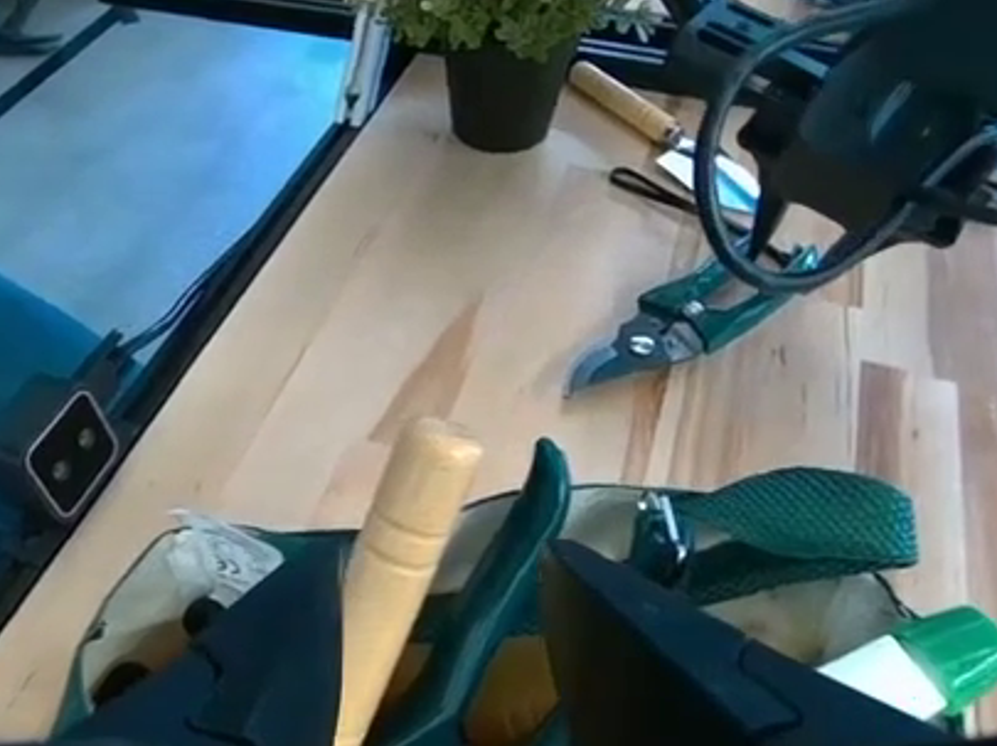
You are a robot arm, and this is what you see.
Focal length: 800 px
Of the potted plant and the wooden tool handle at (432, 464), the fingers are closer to the wooden tool handle.
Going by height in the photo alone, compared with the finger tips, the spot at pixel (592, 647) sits lower.
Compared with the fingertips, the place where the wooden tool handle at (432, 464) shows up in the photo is higher.
